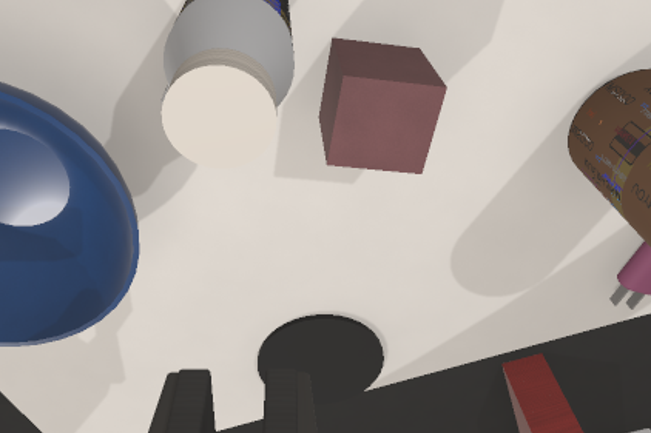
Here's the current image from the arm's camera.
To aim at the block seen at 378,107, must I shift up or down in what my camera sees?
up
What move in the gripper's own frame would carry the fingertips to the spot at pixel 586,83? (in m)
right: 0.164 m, then up: 0.004 m, then forward: 0.190 m
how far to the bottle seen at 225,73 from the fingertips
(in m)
0.078 m
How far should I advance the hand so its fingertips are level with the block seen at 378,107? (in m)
0.136 m
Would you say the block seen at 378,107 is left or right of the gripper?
right
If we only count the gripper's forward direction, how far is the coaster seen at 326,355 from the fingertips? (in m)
0.190 m
